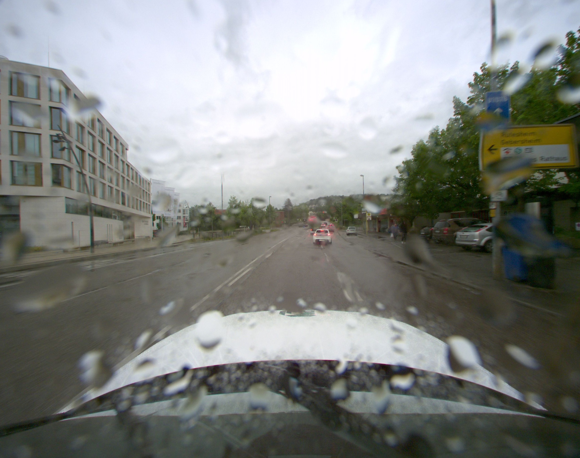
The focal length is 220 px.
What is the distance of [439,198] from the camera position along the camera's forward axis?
21.2m

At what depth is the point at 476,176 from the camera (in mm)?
6330

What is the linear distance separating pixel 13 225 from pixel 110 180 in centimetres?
1662

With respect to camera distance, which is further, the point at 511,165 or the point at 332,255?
the point at 332,255

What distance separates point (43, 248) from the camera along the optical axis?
22.2m

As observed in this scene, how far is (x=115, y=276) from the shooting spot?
7200mm

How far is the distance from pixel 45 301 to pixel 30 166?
32691mm

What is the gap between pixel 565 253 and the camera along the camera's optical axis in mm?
9426

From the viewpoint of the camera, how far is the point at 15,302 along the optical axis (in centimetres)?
470

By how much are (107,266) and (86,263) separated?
1.68m

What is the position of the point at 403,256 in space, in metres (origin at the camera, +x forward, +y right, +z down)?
(11.24, 5.66, 1.47)

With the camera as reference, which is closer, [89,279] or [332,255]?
[89,279]

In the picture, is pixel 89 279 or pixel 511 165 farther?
pixel 89 279

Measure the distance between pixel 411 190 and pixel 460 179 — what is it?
16381mm

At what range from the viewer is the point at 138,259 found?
11293 mm

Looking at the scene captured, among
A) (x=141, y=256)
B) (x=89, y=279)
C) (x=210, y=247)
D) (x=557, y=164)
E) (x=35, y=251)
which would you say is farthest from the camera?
(x=35, y=251)

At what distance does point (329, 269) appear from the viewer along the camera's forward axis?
315 inches

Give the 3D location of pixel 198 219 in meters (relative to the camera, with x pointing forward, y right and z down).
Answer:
(77.22, -33.89, -3.01)

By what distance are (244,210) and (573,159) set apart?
37.3 m

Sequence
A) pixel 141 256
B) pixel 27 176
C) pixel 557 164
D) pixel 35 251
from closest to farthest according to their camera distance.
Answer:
pixel 557 164 → pixel 141 256 → pixel 35 251 → pixel 27 176

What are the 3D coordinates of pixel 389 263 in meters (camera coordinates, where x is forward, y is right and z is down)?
(9.53, 4.19, 1.55)

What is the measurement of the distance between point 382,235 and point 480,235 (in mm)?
19138

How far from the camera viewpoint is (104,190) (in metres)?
36.2
